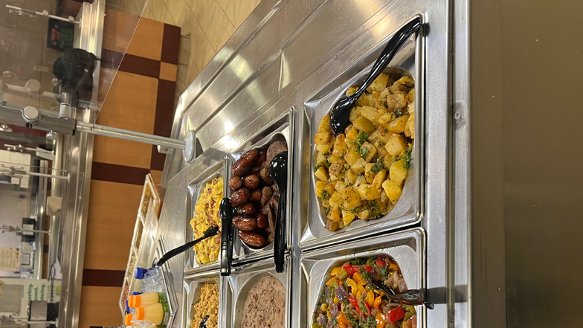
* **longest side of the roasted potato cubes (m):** 0.25
